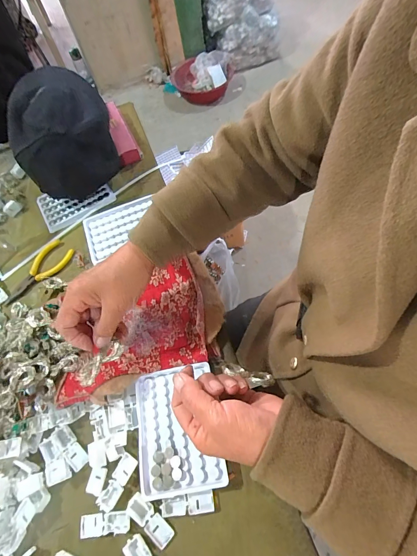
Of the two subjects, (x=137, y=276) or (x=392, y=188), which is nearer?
(x=392, y=188)

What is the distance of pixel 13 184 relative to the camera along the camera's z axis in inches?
22.14

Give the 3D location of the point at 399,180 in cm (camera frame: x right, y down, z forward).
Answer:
(9.1, -4.7, 14.2)

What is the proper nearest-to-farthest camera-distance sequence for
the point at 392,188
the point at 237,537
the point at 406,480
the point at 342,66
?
the point at 392,188
the point at 406,480
the point at 342,66
the point at 237,537

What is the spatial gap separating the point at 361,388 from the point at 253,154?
9.86 inches

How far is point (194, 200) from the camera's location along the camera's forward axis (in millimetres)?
314

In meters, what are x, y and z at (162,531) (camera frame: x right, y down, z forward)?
(-0.047, 0.263, 0.302)

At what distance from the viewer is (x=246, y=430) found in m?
0.23

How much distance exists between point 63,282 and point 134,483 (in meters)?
0.29

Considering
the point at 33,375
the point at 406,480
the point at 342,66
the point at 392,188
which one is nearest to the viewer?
the point at 392,188

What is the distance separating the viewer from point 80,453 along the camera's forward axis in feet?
1.12

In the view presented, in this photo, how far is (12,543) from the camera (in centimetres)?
30.9

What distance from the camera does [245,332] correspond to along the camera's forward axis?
0.56 metres

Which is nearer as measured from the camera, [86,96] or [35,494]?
[35,494]

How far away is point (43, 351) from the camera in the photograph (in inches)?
14.87

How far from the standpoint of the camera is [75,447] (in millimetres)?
347

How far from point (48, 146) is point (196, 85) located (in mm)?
1613

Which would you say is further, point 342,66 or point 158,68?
point 158,68

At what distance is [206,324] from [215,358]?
45 millimetres

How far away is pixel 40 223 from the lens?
51.9 centimetres

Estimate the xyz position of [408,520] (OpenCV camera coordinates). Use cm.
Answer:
(13.6, 16.4, 19.8)

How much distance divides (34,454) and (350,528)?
1.126ft

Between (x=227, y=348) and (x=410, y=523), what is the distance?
23.3cm
